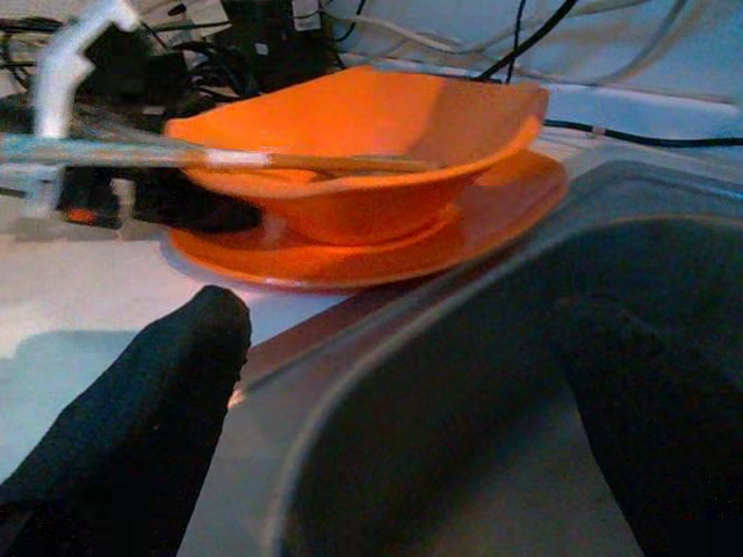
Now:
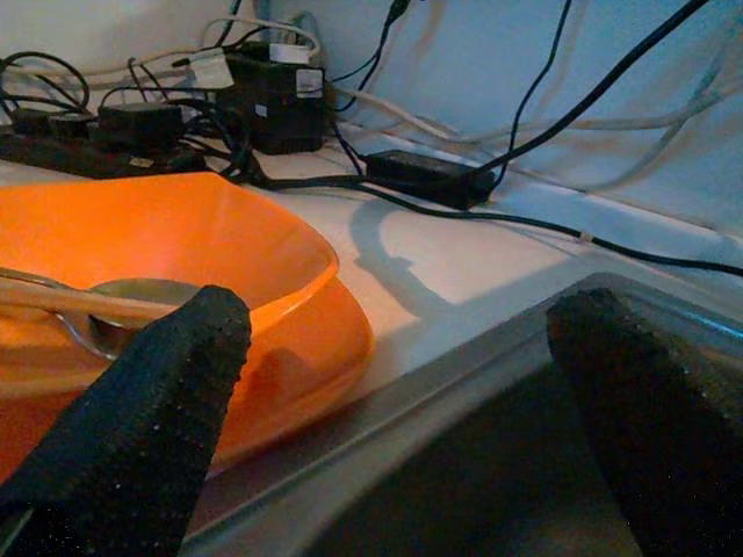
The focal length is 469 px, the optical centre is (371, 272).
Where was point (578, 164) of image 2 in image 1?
[586, 56]
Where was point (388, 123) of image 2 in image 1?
[389, 47]
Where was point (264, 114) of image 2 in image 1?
[265, 52]
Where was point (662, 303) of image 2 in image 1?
[675, 182]
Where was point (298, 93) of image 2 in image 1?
[297, 26]
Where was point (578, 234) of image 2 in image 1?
[590, 129]
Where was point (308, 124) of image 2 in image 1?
[310, 58]
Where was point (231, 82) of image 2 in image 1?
[228, 24]
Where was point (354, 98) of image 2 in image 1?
[353, 24]
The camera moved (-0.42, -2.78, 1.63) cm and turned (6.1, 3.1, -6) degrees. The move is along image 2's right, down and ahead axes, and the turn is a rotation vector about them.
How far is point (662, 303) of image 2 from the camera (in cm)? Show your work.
Match in image 1: (675, 182)
Lens distortion: small
With the camera's turn undone = (675, 182) rotated by (-6.1, -3.1, 6) degrees = (642, 264)
Shift in y = 264 - 303 = -39 px
Pixels from centre = 264 - 272 = -8 px
Depth = (focal length * move down - pixels from centre * move ahead) / shift = (469 * (-2.78) - (-8) * 1.63) / (-39) = (-1303.82 - (-13.04)) / (-39) = -1290.78 / (-39) = 33.1 cm
